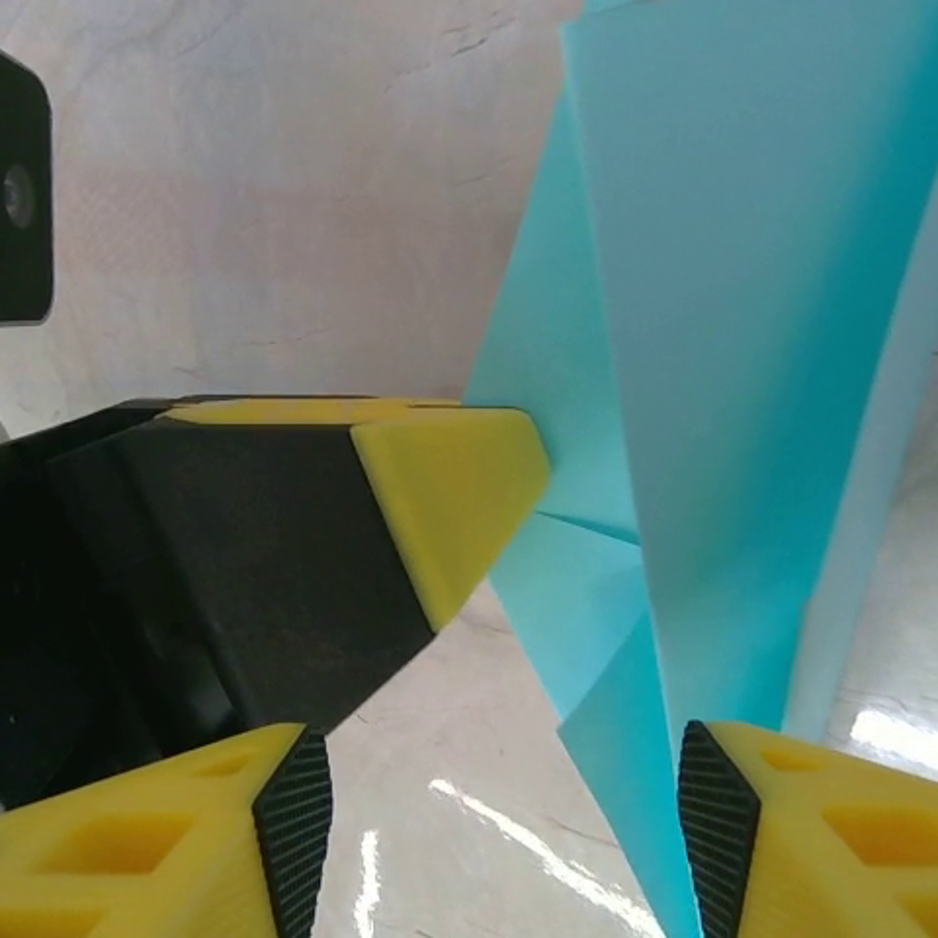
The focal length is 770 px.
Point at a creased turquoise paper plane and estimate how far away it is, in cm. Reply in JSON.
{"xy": [731, 272], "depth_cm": 12.6}
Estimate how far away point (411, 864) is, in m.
0.226
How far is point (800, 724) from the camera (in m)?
0.132
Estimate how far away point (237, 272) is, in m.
0.233
